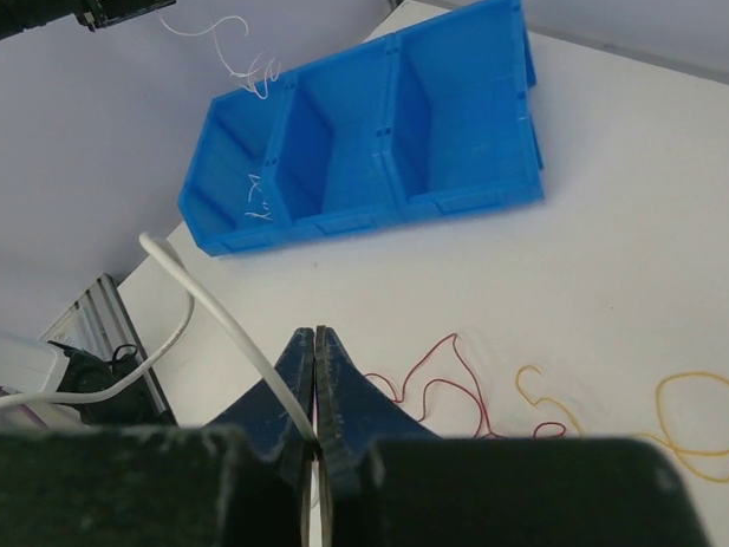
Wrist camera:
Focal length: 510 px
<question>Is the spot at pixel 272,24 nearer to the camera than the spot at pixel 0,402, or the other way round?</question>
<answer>The spot at pixel 0,402</answer>
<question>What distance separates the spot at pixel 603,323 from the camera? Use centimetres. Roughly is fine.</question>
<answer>49 cm</answer>
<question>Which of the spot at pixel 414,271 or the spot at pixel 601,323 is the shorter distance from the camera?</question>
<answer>The spot at pixel 601,323</answer>
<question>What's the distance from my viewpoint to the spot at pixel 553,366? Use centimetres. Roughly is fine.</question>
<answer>49 cm</answer>
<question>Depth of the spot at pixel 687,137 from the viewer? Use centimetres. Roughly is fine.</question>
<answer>54 cm</answer>
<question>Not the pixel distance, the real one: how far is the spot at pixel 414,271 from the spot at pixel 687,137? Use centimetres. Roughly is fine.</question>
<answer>31 cm</answer>
